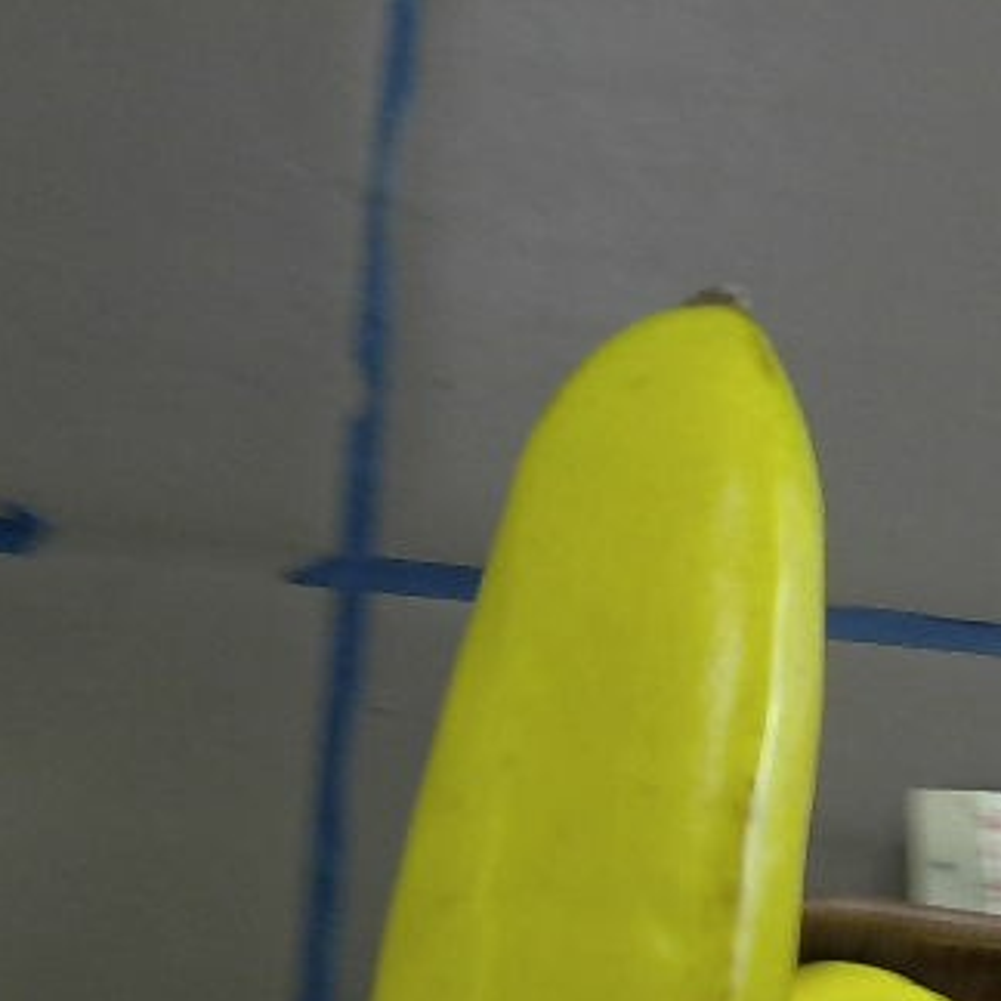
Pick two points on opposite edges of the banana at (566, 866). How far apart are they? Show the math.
Actual span ≈ 3.7 cm
Opposite edges: (409, 846), (798, 896)
Span in the image = √((798 − 409)² + (896 − 846)²) = 392 px
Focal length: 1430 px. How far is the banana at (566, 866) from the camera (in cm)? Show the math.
Distance from the camera = focal length × actual span / span in the image = 1430 × 3.7 / 392 = 13.5 cm
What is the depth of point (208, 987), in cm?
38.3
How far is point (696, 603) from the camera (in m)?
0.133
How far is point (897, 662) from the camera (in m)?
0.399
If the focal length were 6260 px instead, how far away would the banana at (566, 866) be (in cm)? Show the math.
Distance from the camera = focal length × actual span / span in the image = 6260 × 3.7 / 392 = 59.1 cm
